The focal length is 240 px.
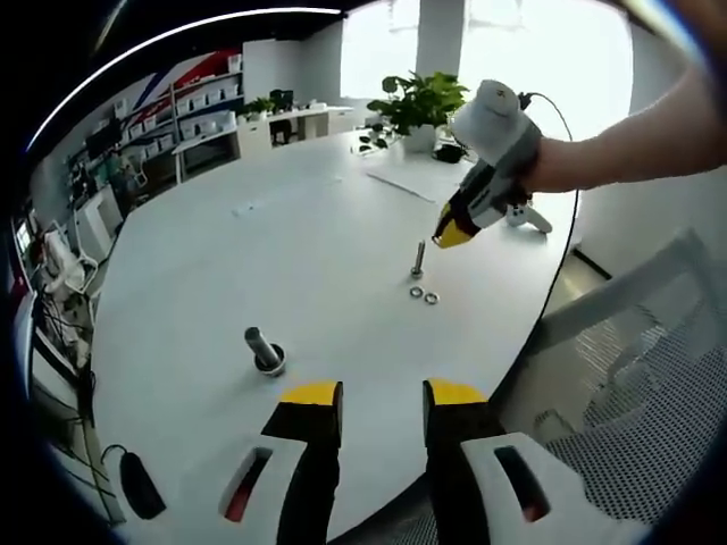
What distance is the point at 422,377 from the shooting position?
24.3 centimetres

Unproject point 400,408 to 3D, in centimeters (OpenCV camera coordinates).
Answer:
(2.1, 13.5, 21.7)

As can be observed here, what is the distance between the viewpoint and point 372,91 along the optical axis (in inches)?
117.63

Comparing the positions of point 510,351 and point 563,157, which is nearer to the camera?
point 563,157

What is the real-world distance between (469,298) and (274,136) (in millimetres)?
4439

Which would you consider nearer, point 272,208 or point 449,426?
point 449,426

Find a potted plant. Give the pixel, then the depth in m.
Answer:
[422, 105], 0.708 m

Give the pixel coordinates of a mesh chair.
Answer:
(636, 375)

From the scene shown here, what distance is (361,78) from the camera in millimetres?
2954

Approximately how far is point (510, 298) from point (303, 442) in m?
0.353

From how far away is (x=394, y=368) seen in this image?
0.250m

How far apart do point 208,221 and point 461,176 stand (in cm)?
74.3

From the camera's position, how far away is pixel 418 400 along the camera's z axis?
0.732ft

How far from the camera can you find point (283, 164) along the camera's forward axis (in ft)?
2.441

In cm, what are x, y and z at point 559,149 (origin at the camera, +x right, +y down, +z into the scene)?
(17.3, -12.1, 15.9)

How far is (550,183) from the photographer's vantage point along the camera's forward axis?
0.176m

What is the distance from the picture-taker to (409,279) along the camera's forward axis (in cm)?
34.9

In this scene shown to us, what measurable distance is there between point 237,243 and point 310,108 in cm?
354.7

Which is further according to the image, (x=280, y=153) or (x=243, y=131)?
(x=243, y=131)
